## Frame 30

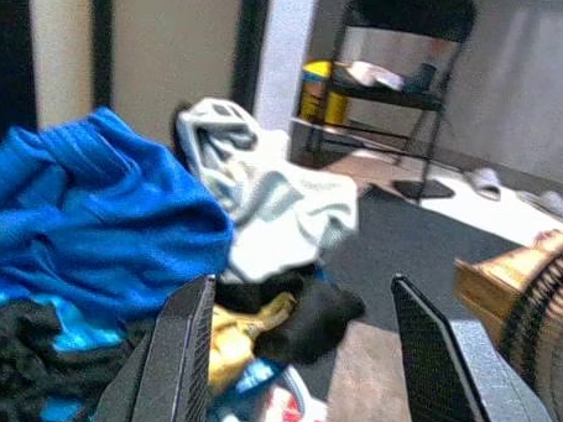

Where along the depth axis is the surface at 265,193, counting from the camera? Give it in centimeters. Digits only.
38.7
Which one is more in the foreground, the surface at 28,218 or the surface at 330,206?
surface at 28,218
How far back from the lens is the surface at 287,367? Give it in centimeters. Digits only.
30.8
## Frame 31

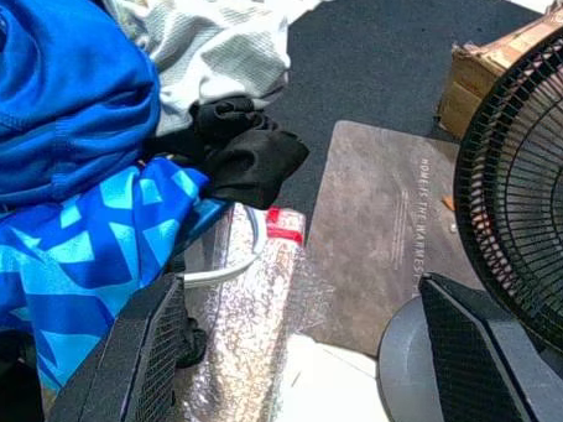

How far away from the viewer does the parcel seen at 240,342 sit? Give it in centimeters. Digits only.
60.6
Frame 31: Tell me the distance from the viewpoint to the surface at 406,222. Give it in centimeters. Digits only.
105.3
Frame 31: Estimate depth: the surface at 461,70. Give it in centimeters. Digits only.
111.8
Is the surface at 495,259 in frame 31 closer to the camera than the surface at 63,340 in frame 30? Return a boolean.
False
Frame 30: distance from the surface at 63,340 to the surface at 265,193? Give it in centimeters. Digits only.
18.1
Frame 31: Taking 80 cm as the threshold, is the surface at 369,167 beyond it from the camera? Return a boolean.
True
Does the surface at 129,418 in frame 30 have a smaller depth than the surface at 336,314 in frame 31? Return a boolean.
True
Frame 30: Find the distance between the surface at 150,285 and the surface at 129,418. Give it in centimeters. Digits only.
22.3
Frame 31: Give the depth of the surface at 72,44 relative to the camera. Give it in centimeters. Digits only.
29.9
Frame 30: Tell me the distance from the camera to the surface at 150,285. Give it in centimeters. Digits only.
28.5
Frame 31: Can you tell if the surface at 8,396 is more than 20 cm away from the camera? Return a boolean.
True
